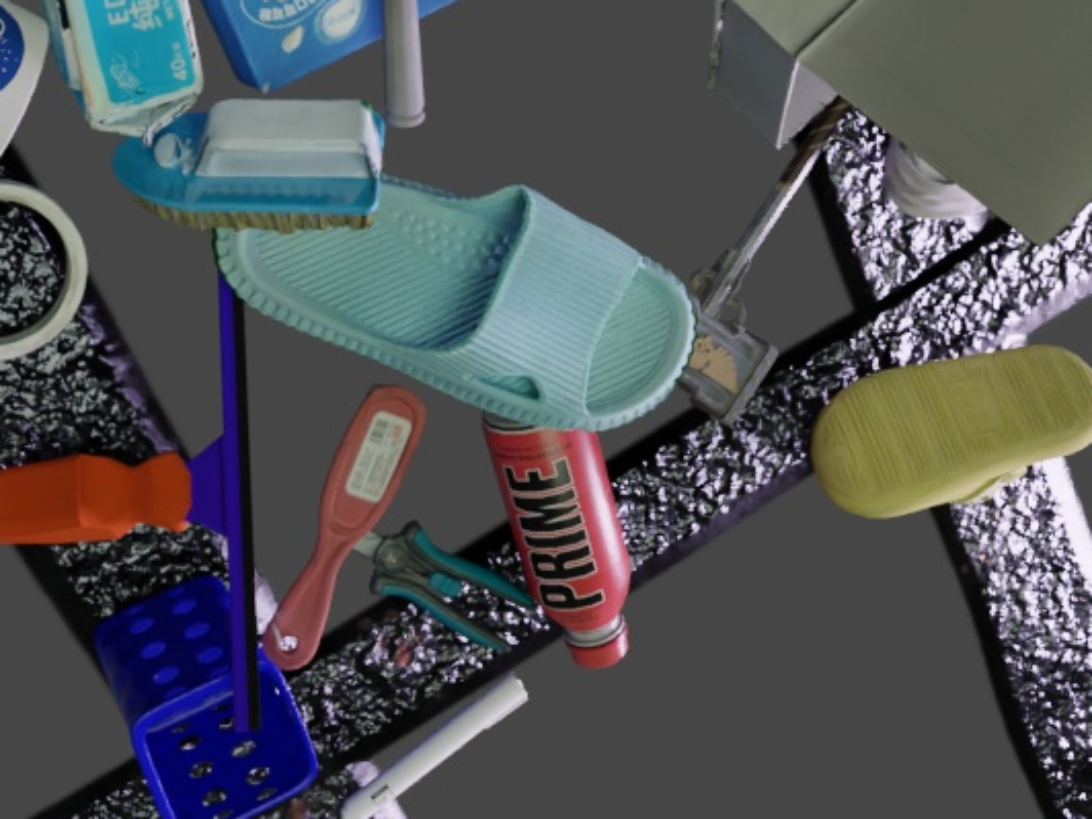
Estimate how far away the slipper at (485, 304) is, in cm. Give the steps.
Edge pixels: (221, 230), (639, 418)
True size across the view ~ 24.3 cm
Size in the image = sqrt((639 - 221)**2 + (418 - 230)**2) = 458 px
Focal length ~ 1880 px
Depth = focal length * true size / size in the image = 1880 * 24.3 / 458 = 99.7 cm
